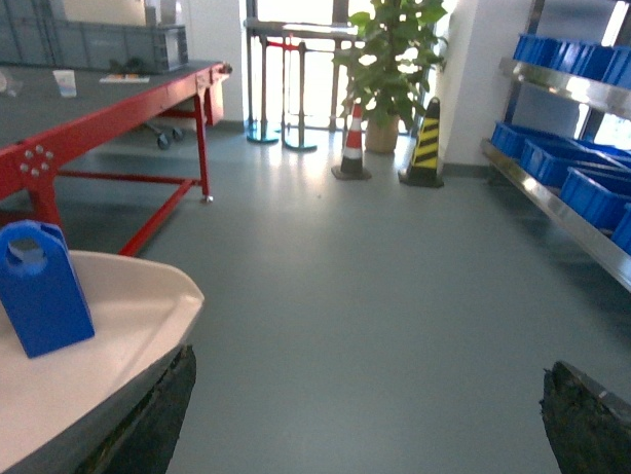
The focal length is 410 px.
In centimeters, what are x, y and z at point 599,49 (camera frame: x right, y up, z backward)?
(134.3, 88.6, -193.7)

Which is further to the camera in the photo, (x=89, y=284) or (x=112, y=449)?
(x=89, y=284)

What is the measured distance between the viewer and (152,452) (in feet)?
0.263

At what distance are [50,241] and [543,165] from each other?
2.535 m

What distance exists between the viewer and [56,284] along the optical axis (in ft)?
0.938

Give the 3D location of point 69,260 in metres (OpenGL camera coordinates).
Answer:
(-0.174, -0.017, -0.291)

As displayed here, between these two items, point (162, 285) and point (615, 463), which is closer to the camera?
point (615, 463)

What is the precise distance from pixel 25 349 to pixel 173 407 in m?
0.271

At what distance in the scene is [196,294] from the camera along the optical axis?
1.190 feet

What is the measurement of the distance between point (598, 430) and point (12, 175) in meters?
1.281

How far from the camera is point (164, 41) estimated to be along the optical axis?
214.8 cm

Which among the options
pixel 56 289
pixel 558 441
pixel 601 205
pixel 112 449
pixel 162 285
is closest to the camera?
pixel 112 449

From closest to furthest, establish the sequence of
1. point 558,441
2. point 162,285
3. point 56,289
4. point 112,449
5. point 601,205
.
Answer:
1. point 112,449
2. point 558,441
3. point 56,289
4. point 162,285
5. point 601,205

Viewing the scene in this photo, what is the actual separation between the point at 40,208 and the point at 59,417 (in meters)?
1.099

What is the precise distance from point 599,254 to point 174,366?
209.0 centimetres

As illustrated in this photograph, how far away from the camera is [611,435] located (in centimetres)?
7.4

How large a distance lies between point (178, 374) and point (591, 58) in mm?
2473

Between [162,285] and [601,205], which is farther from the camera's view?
[601,205]

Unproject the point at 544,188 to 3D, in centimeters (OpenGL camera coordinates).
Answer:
(125.0, 26.4, -223.3)

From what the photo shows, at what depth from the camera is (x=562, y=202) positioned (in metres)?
2.065

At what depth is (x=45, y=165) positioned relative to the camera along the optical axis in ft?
3.715

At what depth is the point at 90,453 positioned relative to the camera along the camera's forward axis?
0.213ft

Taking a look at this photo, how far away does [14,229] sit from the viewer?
288mm
